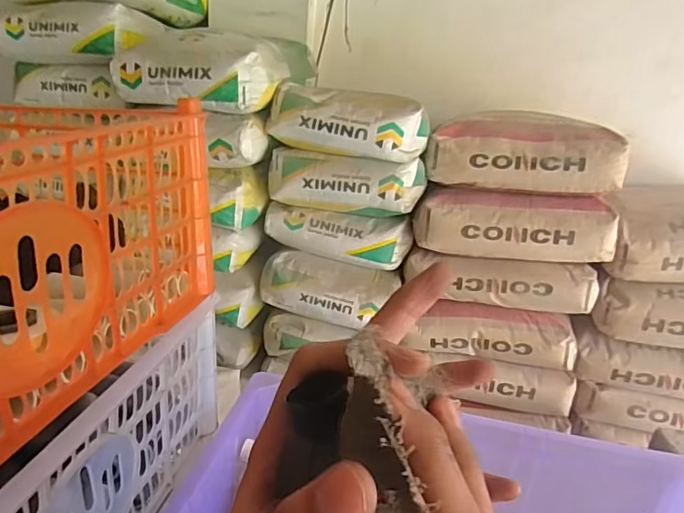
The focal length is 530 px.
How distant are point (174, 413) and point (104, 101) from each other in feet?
3.806

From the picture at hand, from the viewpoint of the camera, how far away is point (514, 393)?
1.307m

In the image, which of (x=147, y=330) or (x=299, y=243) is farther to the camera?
(x=299, y=243)

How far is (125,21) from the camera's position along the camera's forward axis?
4.209ft

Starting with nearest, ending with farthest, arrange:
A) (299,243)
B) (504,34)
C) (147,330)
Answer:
(147,330), (299,243), (504,34)

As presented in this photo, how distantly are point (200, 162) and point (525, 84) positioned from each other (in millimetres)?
1555

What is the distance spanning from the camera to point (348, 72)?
1.731 m

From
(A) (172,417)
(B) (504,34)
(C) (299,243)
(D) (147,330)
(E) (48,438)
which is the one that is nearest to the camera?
(E) (48,438)

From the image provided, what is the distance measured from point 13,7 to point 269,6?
70.8cm

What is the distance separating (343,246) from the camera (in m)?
1.305

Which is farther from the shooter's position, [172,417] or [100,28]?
[100,28]

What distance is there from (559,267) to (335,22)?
91.4cm

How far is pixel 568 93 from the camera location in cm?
175.4

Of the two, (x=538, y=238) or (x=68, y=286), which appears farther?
(x=538, y=238)

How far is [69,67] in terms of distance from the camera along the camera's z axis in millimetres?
1337

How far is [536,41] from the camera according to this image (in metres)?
1.715

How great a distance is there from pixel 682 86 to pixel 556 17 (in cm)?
40.8

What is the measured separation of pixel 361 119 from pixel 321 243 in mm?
297

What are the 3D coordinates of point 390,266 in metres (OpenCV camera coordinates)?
(0.108, 0.032, 1.312)

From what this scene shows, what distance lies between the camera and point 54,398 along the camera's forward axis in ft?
0.871

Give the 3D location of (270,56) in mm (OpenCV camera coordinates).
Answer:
(-178, -467, 1315)

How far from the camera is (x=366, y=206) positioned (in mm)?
1255

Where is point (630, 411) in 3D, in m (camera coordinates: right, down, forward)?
(0.660, 0.368, 1.294)
